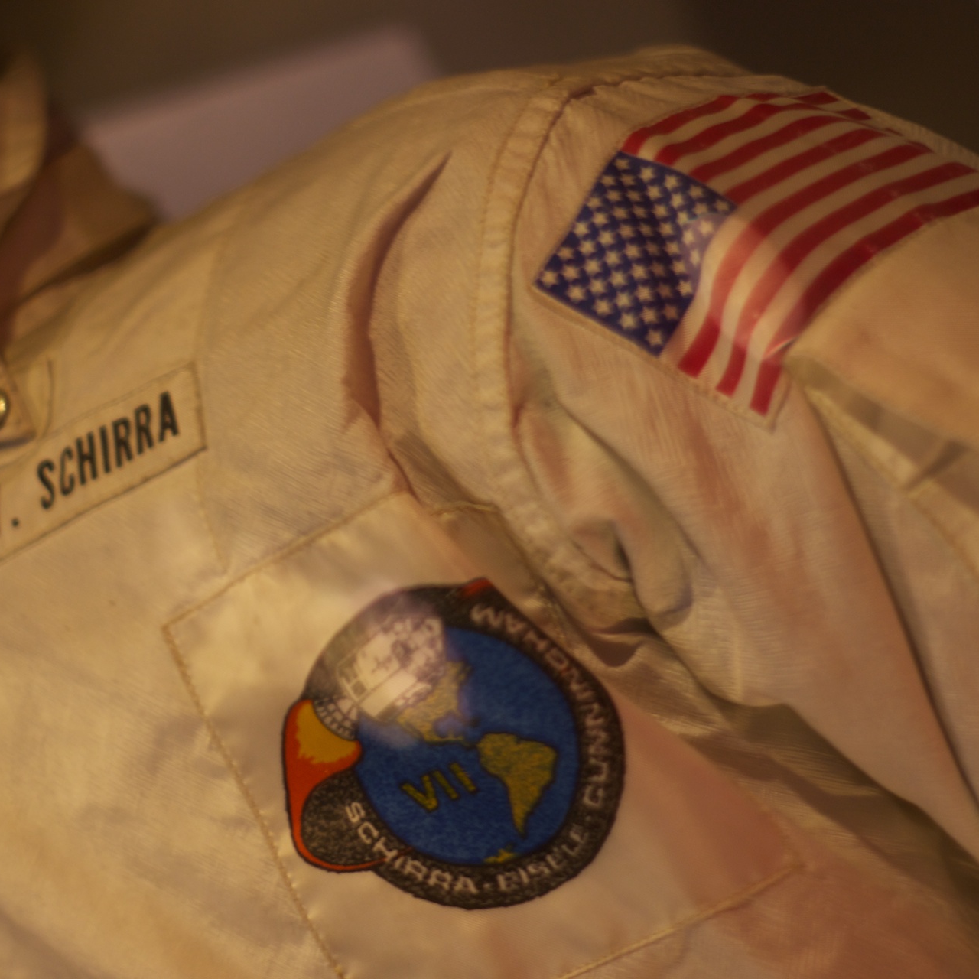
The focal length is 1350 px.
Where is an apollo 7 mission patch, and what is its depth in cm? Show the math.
Location: (451, 750)
Opposite edges: (295, 704), (619, 803)
Size in pixels = sqrt((619 - 295)**2 + (803 - 704)**2) = 339 px
Actual size ~ 9.6 cm
Distance = focal length * actual size / size in pixels = 1350 * 9.6 / 339 = 38.2 cm
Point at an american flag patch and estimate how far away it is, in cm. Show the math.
Location: (745, 228)
Opposite edges: (564, 303), (970, 166)
Size in pixels = sqrt((970 - 564)**2 + (303 - 166)**2) = 428 px
Actual size ~ 11.5 cm
Distance = focal length * actual size / size in pixels = 1350 * 11.5 / 428 = 36.3 cm
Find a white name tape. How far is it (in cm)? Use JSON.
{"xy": [79, 470], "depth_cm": 42.7}
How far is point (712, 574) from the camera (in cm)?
35.8
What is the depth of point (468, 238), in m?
0.38
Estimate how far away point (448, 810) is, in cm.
38.5
